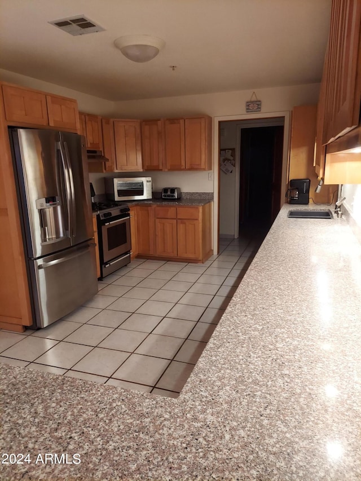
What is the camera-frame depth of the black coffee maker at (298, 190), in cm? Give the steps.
Edges: (298, 178), (299, 204)
Real size across the line of sight ~ 33.3 cm
Size in the image = sqrt((299 - 298)**2 + (204 - 178)**2) = 26 px
Focal length ~ 320 px
Distance = focal length * real size / size in the image = 320 * 33.3 / 26 = 409.8 cm
